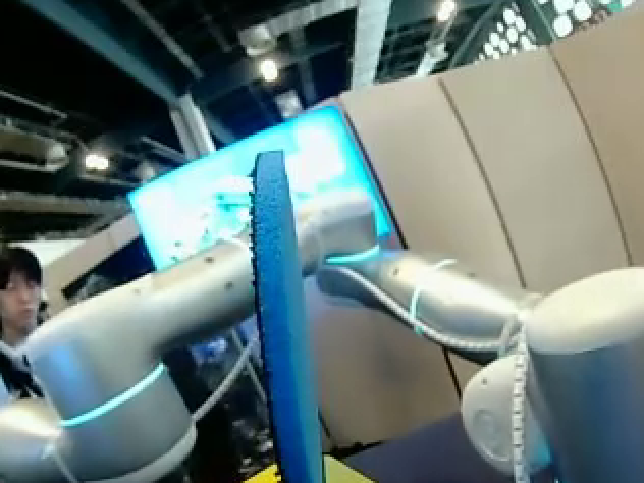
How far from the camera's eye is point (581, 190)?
2215mm

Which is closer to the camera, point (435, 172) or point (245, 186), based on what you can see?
point (245, 186)

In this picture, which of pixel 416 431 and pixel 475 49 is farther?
pixel 475 49

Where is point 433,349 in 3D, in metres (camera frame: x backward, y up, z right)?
(-2.020, -0.522, 0.552)

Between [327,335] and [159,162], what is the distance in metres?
5.336

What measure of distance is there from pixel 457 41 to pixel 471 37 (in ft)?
0.841

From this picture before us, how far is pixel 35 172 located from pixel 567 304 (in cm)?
661.1

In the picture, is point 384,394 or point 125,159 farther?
point 125,159

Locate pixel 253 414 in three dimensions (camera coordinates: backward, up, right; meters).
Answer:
(-2.222, -0.955, -0.380)

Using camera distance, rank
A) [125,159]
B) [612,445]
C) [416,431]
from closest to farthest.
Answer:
[612,445]
[416,431]
[125,159]

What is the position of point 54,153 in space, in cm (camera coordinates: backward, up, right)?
(-496.0, 131.8, -360.4)

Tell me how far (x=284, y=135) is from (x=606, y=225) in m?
1.952

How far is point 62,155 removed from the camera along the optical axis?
5074 mm

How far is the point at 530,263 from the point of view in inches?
87.94

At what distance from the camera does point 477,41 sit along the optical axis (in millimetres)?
5840

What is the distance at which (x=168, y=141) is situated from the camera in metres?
6.051

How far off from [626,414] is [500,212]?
2254 mm

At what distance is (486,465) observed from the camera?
69.7cm

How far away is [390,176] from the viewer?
79.71 inches

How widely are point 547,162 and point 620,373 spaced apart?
2427 mm

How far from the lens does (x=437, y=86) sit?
7.265 ft

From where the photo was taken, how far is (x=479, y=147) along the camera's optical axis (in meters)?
2.229

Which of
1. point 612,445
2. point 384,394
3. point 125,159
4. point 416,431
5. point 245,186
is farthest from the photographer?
point 125,159
